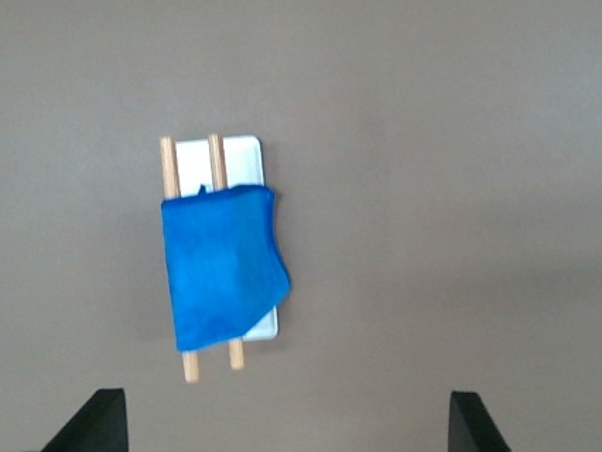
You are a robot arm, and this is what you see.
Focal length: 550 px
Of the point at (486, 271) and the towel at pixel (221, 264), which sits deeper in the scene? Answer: The point at (486, 271).
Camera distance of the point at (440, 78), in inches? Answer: 24.8 in.
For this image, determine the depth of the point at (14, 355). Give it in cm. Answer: 70.2 cm.
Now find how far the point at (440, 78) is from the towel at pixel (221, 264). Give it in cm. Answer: 33.0 cm.
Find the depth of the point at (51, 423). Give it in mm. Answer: 706 mm.
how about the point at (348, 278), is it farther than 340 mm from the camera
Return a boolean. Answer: True
